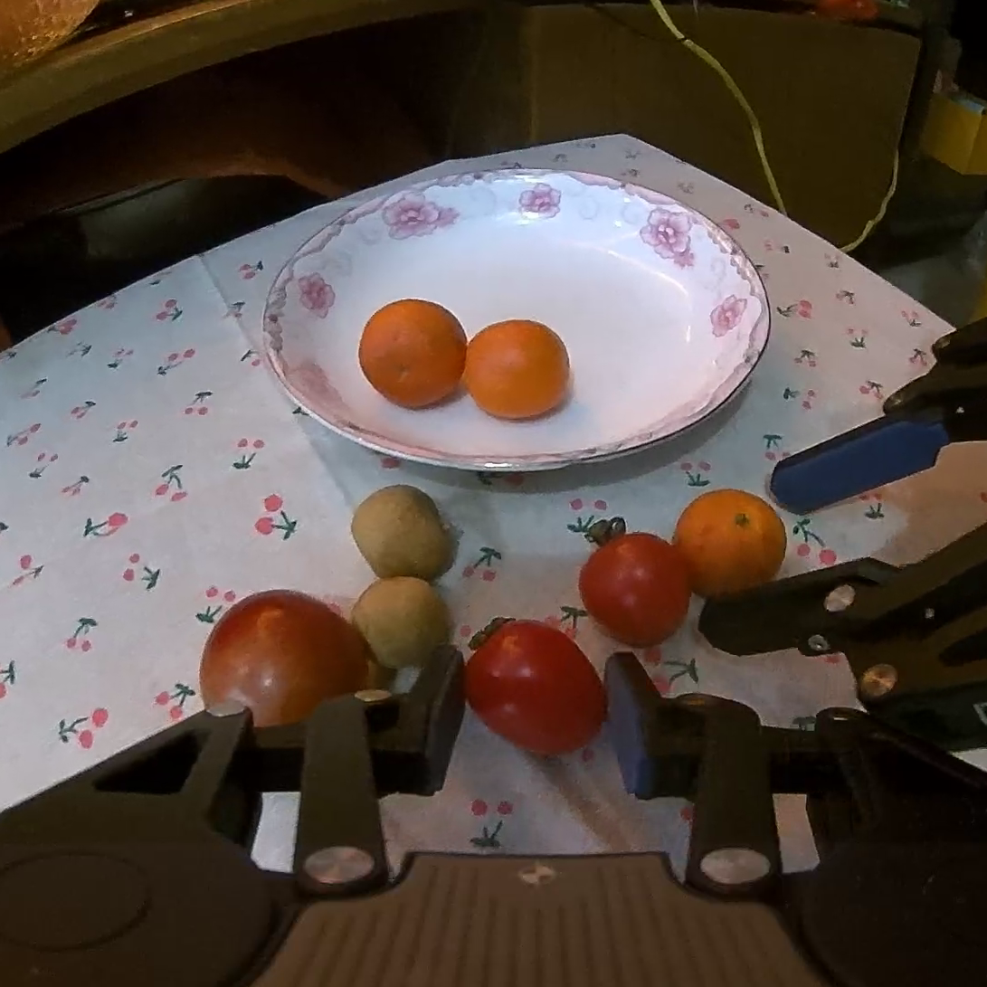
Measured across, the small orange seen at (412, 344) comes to 4 cm.
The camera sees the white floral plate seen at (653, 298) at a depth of 27 cm.
